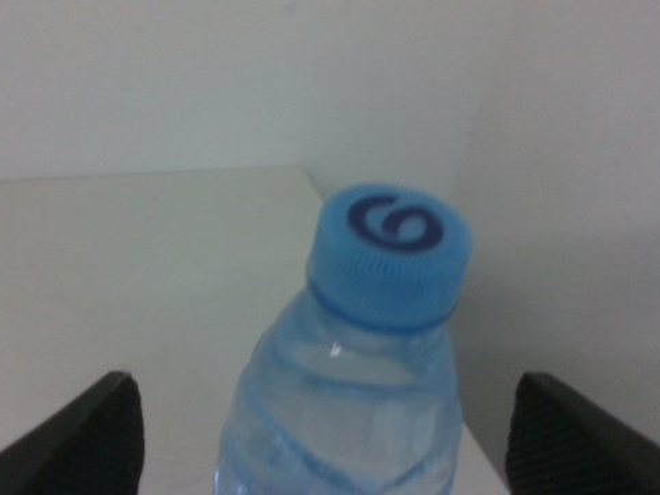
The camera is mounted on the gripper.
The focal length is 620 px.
Along the viewing direction, how far away is the spot at pixel (x=198, y=90)? Approx. 16.0 in.
Which of the two, the spot at pixel (x=282, y=48) or the spot at pixel (x=252, y=318), is further from the camera? The spot at pixel (x=282, y=48).
Which of the spot at pixel (x=556, y=154) and the spot at pixel (x=311, y=255) is the camera farther from? The spot at pixel (x=556, y=154).
Estimate the distance that separates the spot at pixel (x=252, y=318) and the spot at pixel (x=150, y=125). Approx. 6.5 in.
Say the depth of the spot at pixel (x=150, y=125). Approx. 16.1 in.
Please tell me the depth of the spot at pixel (x=198, y=76) as seen from the camera. Approx. 15.8 in.
